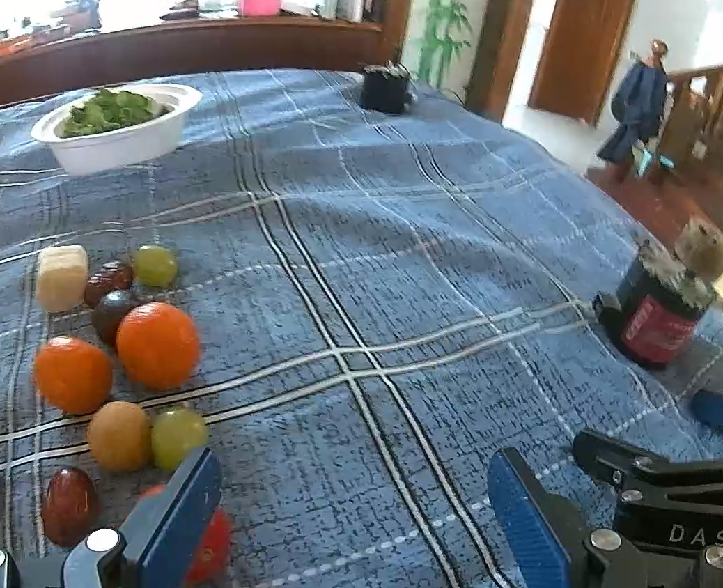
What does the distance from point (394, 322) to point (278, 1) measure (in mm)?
753

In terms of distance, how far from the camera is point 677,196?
88.13 inches

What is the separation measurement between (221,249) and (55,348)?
4.77 inches

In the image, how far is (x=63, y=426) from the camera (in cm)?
14.1

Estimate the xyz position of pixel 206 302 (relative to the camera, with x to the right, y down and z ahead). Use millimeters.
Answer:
(-78, 3, 207)

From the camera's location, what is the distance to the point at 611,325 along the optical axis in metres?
0.226

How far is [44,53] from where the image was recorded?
582 millimetres

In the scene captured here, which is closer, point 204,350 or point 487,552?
point 487,552

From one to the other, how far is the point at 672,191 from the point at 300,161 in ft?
9.669

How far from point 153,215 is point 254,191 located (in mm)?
74

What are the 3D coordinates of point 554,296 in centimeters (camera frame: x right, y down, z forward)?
(11.8, -0.1, 24.6)

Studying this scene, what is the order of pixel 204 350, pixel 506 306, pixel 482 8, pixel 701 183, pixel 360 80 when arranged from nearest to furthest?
pixel 204 350 → pixel 506 306 → pixel 360 80 → pixel 482 8 → pixel 701 183

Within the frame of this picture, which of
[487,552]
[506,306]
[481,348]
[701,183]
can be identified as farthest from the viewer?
[701,183]

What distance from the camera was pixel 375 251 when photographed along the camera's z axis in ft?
0.859

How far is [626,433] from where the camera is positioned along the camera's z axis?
17.2cm

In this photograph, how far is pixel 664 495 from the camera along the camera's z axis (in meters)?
0.096

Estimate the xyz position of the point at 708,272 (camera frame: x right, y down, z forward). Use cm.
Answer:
(18.1, -1.7, 17.1)

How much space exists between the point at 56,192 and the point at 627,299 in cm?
40.0

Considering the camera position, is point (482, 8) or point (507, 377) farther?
point (482, 8)

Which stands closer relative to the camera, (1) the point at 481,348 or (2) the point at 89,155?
(1) the point at 481,348

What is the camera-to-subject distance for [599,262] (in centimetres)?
29.2

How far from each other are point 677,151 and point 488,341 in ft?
10.224

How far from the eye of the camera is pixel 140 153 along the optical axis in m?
0.289
